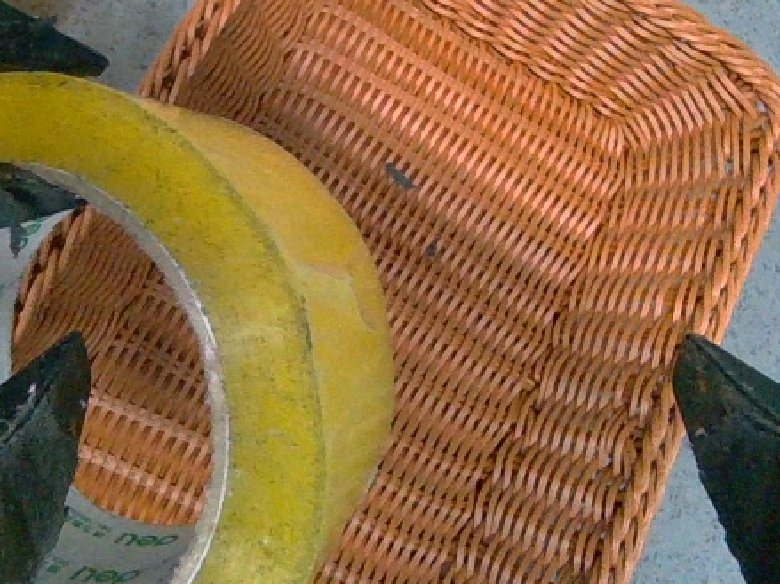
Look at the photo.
Prompt: From the jaws, how far left or right is the basket at (553,153)? I need it in inches. Return JSON. Count right as positive.
Response: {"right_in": 4.3}

Prompt: In gripper-forward terms, how far away is the basket at (553,153) from the tips? I need it in inches. Return JSON.
Response: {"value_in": 8.9}

